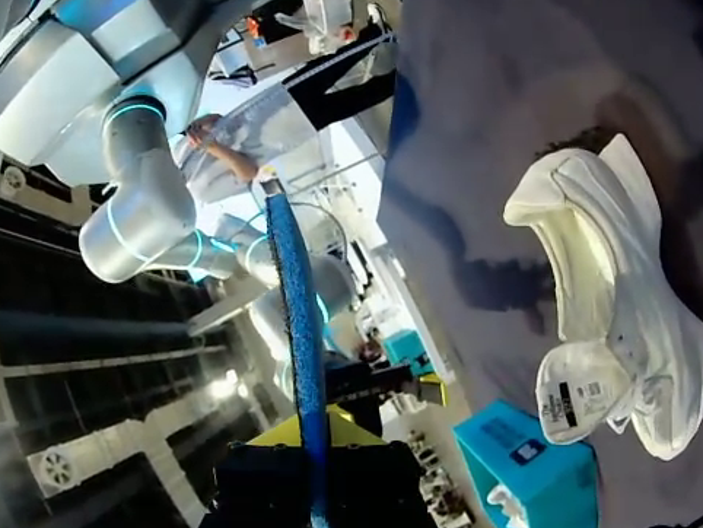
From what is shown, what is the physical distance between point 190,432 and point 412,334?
5.587 metres

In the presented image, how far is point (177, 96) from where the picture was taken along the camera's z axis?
1.508 ft

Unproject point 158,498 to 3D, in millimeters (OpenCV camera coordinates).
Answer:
(-3087, 3784, 3192)

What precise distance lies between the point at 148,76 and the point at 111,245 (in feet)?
1.019

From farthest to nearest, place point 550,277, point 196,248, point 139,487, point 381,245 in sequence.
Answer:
point 139,487, point 381,245, point 196,248, point 550,277

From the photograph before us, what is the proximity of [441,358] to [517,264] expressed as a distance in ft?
3.980

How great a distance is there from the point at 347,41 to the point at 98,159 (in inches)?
84.17

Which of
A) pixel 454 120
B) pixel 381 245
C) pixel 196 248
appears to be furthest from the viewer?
pixel 381 245

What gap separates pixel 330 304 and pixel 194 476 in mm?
6174

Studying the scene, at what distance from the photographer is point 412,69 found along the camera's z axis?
1.250 feet

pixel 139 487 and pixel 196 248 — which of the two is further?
pixel 139 487

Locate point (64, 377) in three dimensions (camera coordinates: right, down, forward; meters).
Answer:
(-4.109, 1.529, 2.770)

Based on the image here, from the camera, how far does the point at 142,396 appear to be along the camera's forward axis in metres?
4.126

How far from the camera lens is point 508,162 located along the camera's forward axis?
316 mm

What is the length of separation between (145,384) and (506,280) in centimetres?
590.6

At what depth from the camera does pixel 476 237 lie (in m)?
0.478

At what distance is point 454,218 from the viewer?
52.1cm

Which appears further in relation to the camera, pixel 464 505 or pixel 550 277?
pixel 464 505

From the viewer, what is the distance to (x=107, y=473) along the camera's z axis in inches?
102.20

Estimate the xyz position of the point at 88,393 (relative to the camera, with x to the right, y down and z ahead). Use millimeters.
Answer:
(-3938, 1861, 3070)

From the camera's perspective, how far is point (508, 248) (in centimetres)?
40.1

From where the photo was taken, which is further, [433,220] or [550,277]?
[433,220]

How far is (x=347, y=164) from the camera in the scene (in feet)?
11.206
